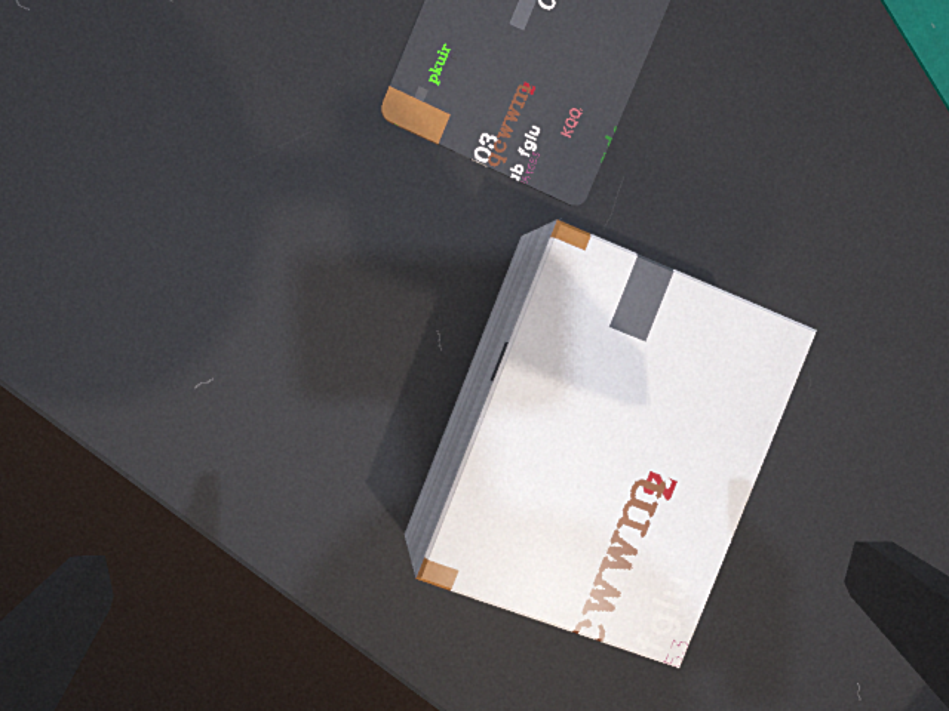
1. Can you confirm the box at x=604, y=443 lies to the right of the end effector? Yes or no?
Yes.
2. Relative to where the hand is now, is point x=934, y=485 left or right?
right
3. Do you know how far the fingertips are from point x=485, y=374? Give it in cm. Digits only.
5.1
